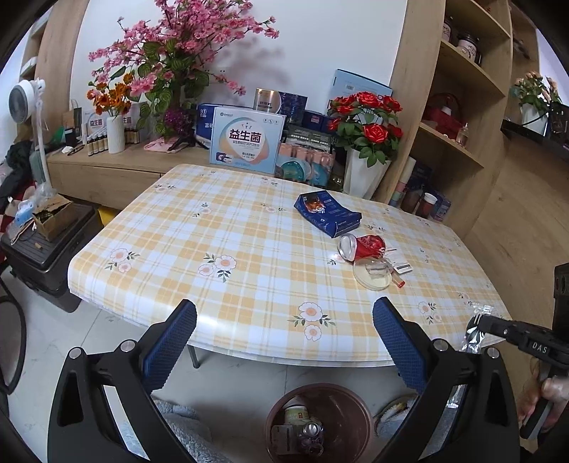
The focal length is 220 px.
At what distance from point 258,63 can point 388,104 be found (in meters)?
0.64

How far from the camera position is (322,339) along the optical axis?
302 mm

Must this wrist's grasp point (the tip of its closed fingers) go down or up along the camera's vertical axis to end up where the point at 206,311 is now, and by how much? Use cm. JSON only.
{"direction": "down", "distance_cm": 7.6}

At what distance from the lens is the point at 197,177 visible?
639 millimetres

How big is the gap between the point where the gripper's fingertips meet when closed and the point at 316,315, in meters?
0.23

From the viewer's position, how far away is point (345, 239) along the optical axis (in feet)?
1.47

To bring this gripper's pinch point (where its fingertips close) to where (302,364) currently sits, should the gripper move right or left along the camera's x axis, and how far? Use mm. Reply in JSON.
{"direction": "right", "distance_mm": 29}

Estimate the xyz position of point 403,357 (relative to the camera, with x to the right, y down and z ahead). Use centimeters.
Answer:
(5.0, 5.0, 7.0)

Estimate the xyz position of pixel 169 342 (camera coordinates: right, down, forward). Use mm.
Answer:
(-47, 44, 75)

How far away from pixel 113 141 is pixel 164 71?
1.471ft

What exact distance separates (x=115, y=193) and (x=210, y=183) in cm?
62.0

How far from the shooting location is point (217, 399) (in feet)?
1.79

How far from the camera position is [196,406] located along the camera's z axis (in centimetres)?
50.6

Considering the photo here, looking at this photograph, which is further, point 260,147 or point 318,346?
point 260,147

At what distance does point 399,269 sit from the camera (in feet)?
1.49

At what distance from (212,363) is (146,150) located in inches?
39.26

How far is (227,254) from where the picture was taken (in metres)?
0.40

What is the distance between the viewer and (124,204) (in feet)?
2.76

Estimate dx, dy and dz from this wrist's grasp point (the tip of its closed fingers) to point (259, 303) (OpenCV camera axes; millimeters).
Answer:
(-38, 70, 202)

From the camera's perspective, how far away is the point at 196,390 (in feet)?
1.81

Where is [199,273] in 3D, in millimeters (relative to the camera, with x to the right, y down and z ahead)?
(-143, 63, 353)

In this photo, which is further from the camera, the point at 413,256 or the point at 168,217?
the point at 413,256

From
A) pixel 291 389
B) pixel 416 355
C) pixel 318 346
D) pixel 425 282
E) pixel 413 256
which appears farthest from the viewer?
pixel 291 389

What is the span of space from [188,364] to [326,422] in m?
0.50

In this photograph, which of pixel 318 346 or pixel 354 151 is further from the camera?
pixel 354 151

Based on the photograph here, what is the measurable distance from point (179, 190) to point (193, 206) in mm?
99

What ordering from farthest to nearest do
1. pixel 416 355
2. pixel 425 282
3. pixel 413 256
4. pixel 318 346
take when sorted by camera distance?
pixel 413 256, pixel 425 282, pixel 318 346, pixel 416 355
